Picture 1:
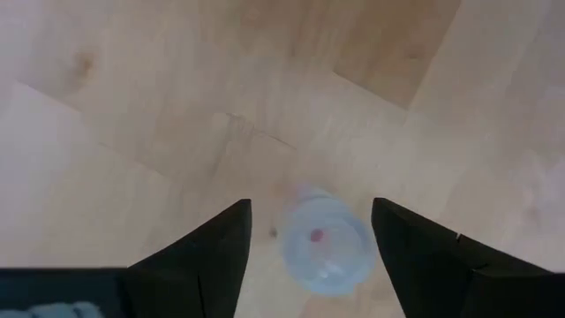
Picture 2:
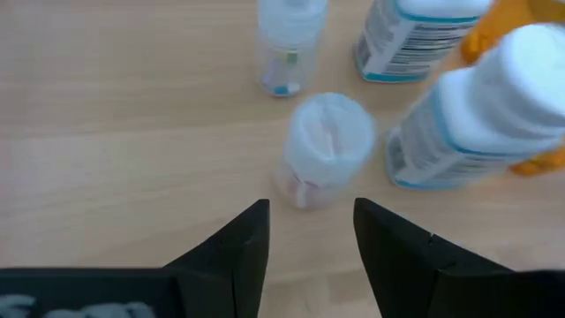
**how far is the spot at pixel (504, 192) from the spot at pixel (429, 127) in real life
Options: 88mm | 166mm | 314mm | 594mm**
88mm

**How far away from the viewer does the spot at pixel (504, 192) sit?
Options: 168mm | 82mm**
168mm

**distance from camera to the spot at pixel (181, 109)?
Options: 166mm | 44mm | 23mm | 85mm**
166mm

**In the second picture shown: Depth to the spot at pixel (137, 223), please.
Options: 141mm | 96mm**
141mm

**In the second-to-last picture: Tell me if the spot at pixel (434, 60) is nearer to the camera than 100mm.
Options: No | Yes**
No

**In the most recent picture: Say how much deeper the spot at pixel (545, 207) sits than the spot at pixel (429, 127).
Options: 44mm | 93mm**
44mm

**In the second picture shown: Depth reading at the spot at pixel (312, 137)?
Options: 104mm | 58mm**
104mm

